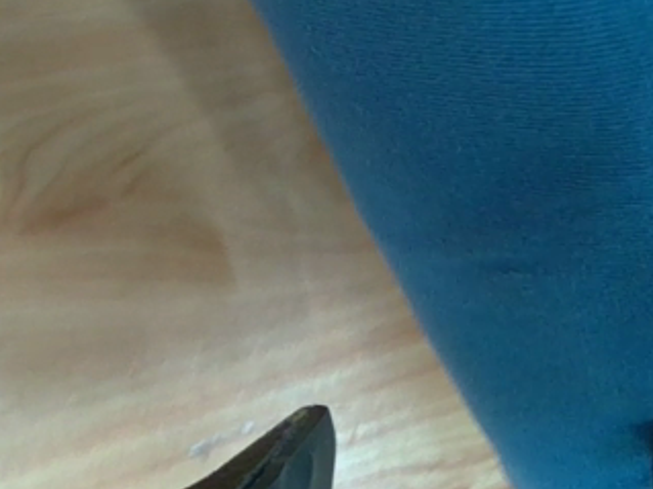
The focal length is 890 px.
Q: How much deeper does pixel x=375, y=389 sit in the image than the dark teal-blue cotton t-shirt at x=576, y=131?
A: 0.073 m
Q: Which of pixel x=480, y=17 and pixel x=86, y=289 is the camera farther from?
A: pixel x=86, y=289
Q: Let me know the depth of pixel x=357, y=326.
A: 0.174 m
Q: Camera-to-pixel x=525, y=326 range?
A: 0.130 m
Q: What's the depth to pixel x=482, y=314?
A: 0.131 m
